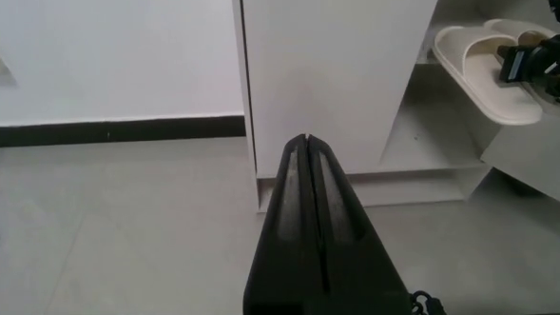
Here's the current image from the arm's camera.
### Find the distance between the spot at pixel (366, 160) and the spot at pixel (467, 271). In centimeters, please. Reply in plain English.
Roughly 30.1 cm.

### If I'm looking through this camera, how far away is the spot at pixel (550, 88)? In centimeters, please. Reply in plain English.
The camera is 31.3 cm from the spot at pixel (550, 88).

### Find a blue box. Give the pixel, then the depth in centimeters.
I can't tell, because I don't see any blue box.

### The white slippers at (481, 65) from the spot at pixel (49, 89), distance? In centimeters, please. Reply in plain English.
Roughly 78.1 cm.

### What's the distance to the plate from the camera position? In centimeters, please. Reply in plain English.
There isn't a plate in this view.

